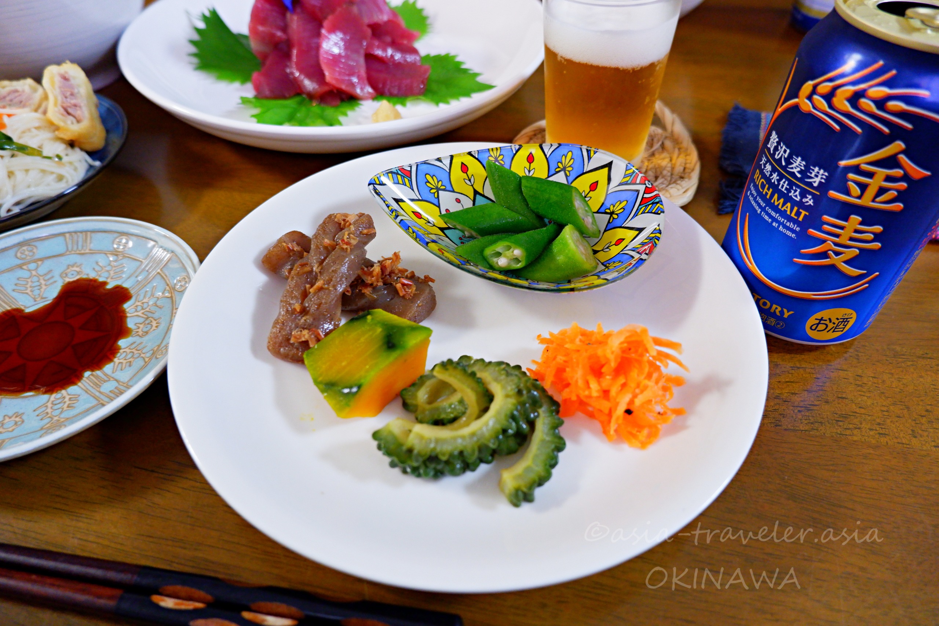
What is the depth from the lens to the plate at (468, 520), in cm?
24.3
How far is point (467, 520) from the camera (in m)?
0.230
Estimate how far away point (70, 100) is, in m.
0.299
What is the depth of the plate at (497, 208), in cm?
26.7
